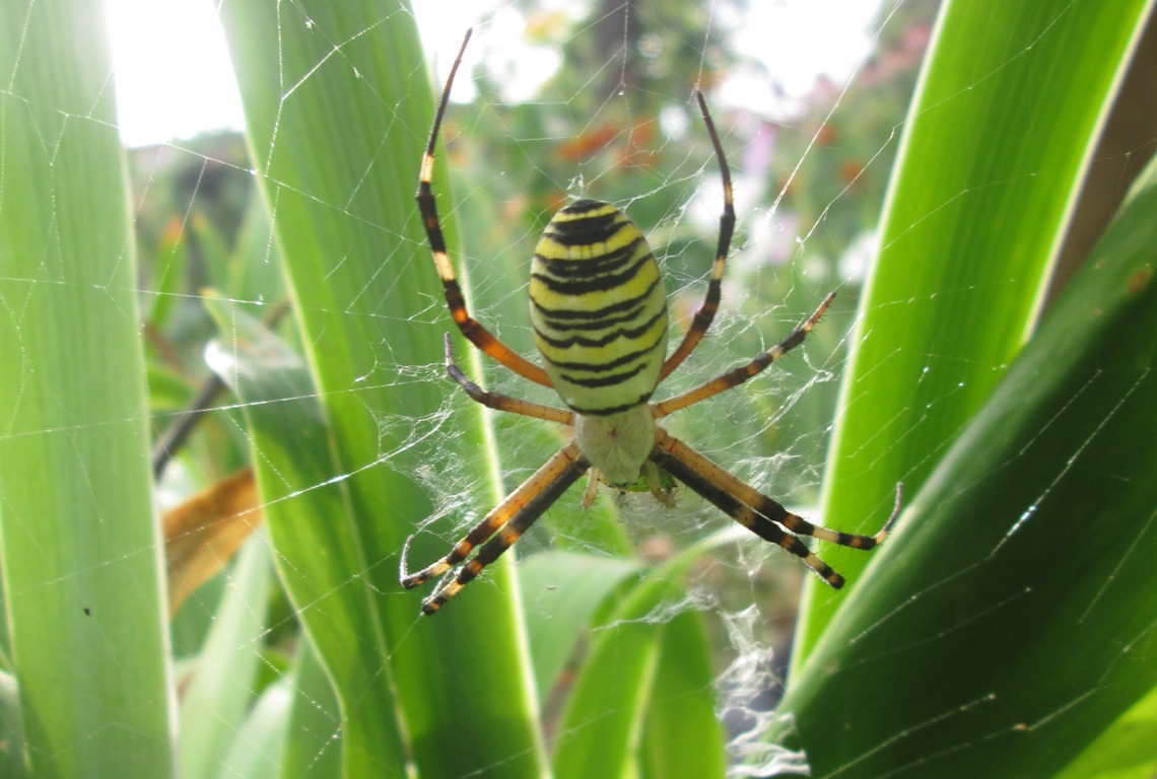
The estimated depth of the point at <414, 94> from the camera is 2.2 in.
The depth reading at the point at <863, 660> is 2.1 in.
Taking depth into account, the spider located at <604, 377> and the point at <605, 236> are 0.3 in apart.
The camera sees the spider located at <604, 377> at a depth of 2.3 in.
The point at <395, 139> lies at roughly 2.2 in from the camera.
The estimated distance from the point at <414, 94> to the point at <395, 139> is 0.1 in.
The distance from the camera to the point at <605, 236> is 2.1 in.
